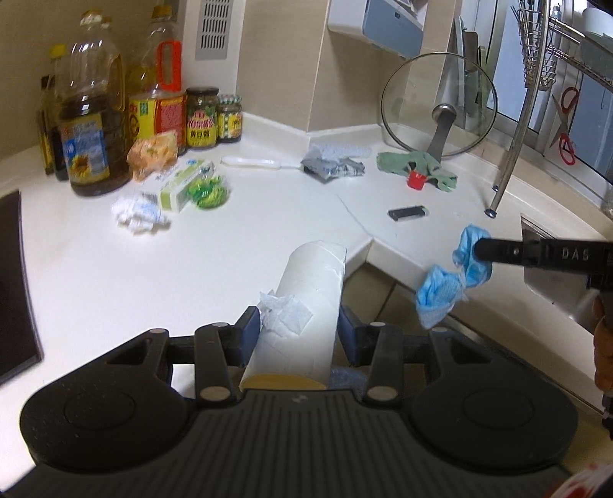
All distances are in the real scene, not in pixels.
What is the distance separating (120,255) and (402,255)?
0.335m

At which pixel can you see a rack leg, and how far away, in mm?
(510, 153), 438 mm

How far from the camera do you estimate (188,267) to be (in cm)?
27.7

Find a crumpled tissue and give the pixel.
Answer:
[138, 215]

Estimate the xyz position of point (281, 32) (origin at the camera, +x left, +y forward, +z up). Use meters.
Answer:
(0.035, 0.449, 0.413)

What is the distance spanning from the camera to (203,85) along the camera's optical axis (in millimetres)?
521

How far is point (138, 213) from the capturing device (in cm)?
28.4

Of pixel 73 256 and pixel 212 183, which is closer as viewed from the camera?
pixel 73 256

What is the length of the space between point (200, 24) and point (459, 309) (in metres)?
0.668

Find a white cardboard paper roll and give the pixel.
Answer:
[307,303]

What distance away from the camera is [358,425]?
0.050 meters

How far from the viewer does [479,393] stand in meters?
0.053

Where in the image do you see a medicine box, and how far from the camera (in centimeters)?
(176, 184), 35.8 centimeters

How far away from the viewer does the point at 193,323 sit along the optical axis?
226 mm

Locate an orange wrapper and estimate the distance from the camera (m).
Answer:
[153, 153], 0.374 m

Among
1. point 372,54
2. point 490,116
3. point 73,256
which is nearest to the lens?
point 73,256

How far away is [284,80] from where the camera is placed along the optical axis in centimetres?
49.5

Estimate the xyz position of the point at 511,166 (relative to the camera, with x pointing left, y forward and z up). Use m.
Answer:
(-0.425, 0.442, 0.154)

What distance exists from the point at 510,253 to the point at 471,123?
0.784 meters

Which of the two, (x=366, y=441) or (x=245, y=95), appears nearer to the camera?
(x=366, y=441)

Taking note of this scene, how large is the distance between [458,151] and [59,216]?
0.947 metres

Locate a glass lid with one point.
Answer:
(439, 104)

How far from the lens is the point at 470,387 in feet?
0.183
